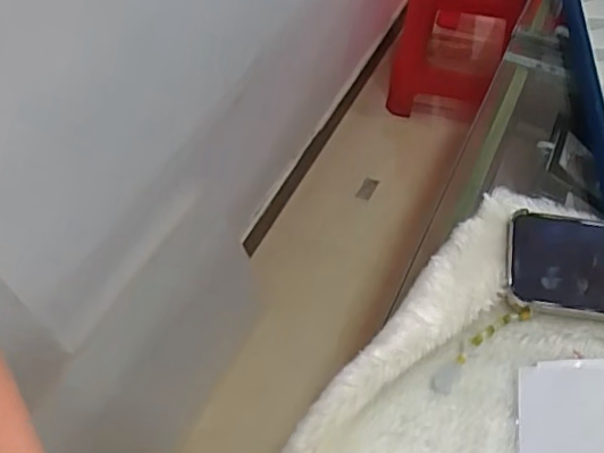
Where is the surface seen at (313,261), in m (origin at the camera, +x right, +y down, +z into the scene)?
(0.040, 0.100, 1.918)

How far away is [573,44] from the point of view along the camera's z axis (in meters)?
0.631

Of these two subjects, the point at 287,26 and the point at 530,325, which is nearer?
the point at 530,325

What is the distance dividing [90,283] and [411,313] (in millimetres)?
739

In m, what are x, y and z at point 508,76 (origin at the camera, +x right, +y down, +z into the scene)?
(0.210, -0.153, 0.628)

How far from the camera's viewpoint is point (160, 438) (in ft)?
3.948

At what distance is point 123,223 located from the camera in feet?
3.566

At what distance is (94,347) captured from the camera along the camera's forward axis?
1.096m

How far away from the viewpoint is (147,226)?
112.8 cm

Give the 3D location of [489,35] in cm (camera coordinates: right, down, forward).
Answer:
(59.1, -60.2, 193.3)

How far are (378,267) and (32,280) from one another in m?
1.090

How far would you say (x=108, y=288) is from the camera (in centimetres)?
110.2

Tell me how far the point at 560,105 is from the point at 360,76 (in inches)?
46.25

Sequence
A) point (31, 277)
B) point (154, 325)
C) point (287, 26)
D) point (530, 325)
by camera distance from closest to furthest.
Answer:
point (530, 325) → point (31, 277) → point (154, 325) → point (287, 26)

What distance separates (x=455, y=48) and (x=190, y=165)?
3.863ft

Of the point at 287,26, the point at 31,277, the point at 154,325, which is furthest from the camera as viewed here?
the point at 287,26

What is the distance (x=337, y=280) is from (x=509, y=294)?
56.87 inches

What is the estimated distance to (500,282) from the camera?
46.5 centimetres

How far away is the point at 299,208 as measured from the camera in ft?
6.377

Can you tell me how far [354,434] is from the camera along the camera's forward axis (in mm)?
425

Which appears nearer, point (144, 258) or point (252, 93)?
point (144, 258)

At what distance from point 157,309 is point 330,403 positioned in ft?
2.717
